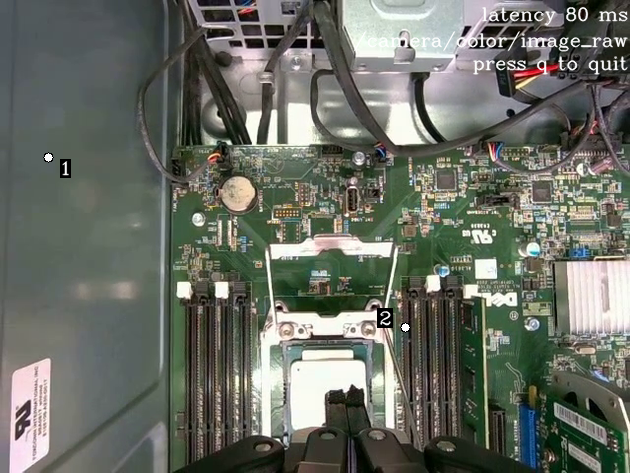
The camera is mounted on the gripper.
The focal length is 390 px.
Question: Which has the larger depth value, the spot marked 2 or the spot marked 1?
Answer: That's the spot marked 2.

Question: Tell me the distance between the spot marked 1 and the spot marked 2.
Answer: The distance is about 7.3 inches.

